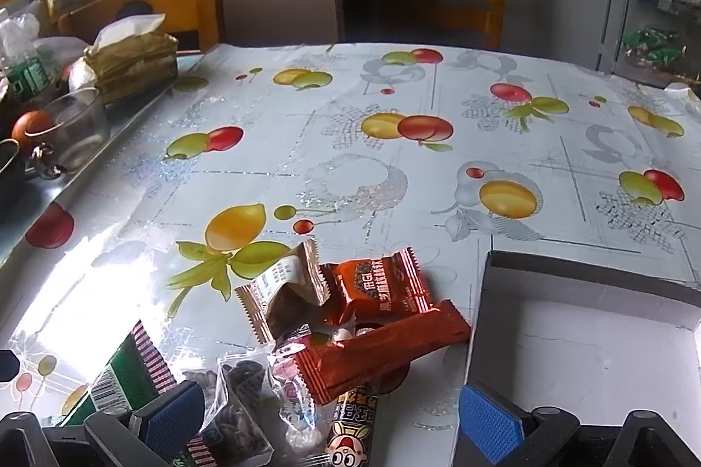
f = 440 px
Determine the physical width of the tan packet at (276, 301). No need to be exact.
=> Something like 6 cm.
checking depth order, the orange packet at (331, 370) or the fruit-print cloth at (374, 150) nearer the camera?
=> The orange packet is nearer the lens.
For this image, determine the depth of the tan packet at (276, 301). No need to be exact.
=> 29 cm or so.
